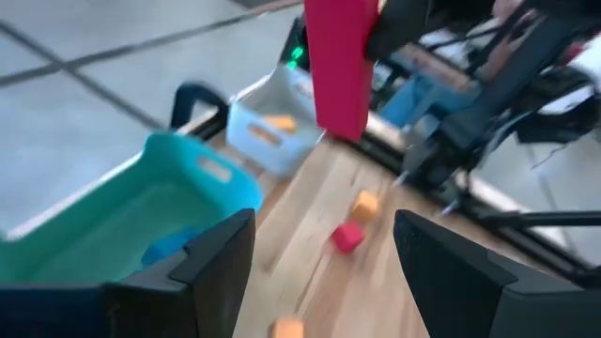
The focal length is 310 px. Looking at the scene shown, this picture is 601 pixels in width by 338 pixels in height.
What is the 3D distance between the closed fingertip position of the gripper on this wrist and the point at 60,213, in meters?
0.266

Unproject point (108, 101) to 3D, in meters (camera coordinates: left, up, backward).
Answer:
(1.021, 0.368, -1.585)

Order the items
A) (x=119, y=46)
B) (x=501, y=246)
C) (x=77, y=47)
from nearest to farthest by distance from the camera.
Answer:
(x=501, y=246)
(x=77, y=47)
(x=119, y=46)

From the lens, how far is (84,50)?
1.797 m

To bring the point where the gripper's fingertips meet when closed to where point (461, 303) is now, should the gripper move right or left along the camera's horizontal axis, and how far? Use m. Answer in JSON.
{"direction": "right", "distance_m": 0.027}

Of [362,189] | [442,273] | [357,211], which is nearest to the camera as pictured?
[442,273]

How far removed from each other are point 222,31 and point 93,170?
1796mm

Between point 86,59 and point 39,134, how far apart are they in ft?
2.163

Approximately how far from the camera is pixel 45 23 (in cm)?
184.3

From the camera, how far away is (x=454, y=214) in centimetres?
57.7

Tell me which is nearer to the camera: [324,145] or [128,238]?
[128,238]

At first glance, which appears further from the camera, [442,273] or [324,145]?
[324,145]

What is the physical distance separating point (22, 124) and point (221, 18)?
1.981 m

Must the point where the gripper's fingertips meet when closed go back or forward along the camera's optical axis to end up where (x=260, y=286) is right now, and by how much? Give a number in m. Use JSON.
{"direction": "forward", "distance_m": 0.227}

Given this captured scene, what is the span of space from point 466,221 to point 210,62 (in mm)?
2112

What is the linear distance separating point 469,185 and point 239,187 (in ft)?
1.480

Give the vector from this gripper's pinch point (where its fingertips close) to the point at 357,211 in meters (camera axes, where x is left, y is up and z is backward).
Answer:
(-0.073, -0.042, -0.356)

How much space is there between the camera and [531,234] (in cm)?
60.6

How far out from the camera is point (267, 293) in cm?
33.5

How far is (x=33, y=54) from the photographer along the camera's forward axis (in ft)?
5.298

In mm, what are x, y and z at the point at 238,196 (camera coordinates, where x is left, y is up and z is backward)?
(73, -29, -351)

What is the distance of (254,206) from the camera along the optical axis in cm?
31.6

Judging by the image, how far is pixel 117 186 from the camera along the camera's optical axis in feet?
1.021

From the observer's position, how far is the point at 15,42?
64.21 inches

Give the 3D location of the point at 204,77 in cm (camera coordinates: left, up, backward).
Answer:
(67.0, 64.2, -206.4)

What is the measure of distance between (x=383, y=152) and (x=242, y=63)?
2.039 metres
